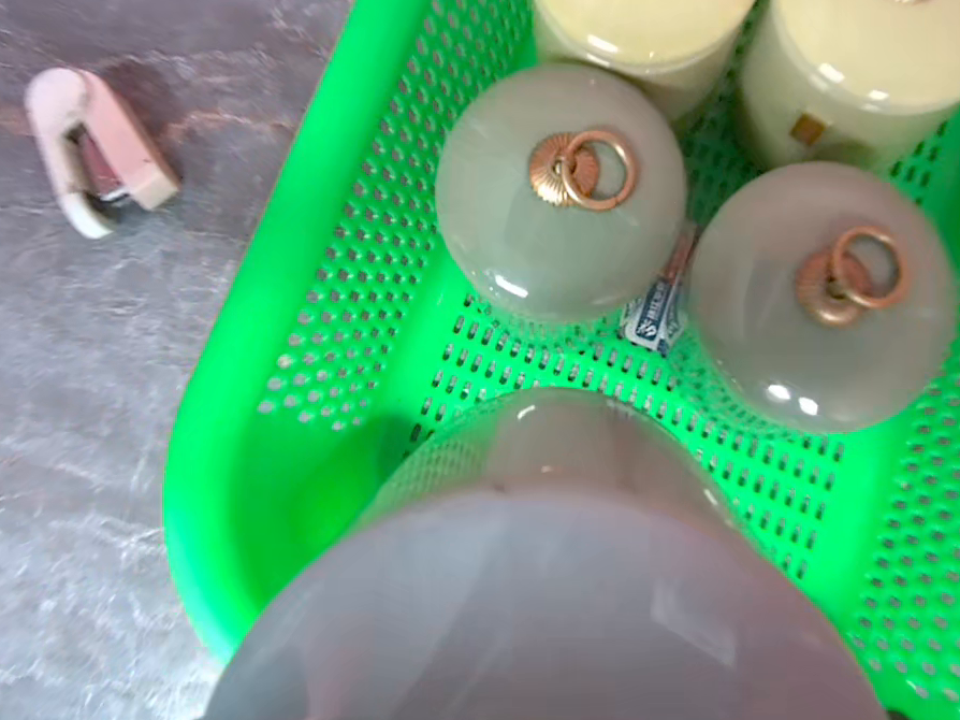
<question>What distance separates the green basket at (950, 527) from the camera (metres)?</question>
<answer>Close to 0.249 m.</answer>
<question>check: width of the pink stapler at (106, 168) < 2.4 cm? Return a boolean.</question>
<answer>false</answer>
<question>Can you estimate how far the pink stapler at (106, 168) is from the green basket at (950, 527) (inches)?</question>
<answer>Around 14.2 in, point to point.</answer>
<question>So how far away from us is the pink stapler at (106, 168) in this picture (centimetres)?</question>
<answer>31.4 cm from the camera.</answer>
